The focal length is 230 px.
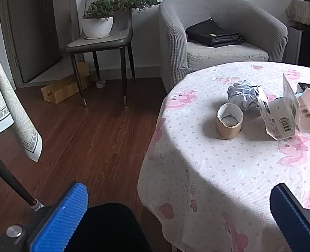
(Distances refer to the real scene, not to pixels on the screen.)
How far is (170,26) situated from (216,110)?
83.3cm

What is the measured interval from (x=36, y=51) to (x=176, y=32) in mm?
1977

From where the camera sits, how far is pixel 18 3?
184.9 cm

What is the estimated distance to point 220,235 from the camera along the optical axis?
226mm

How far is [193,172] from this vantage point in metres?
0.24

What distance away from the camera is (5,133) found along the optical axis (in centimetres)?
134.6

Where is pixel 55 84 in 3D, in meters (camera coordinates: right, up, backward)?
(-0.812, 0.331, -1.737)

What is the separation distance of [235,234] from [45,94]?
5.979 feet

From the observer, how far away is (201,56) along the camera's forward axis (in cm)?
113.1

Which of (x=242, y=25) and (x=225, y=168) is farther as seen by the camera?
(x=242, y=25)

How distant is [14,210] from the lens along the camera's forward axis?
2.654 ft

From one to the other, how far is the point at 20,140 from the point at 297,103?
0.67 m

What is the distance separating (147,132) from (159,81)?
0.70 meters

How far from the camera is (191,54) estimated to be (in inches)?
44.67

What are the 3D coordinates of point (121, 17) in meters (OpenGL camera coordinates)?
(-0.252, 0.773, -1.508)

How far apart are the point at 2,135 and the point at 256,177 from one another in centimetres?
160.7

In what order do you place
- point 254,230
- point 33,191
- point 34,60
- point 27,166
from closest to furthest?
point 254,230 → point 33,191 → point 27,166 → point 34,60

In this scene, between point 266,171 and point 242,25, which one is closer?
point 266,171

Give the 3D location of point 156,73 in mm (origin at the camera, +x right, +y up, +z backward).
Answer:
(9, 425, -1849)

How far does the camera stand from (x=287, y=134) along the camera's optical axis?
0.848 ft

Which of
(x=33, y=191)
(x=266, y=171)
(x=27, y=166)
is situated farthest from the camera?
(x=27, y=166)

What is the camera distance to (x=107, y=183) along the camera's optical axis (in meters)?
0.93
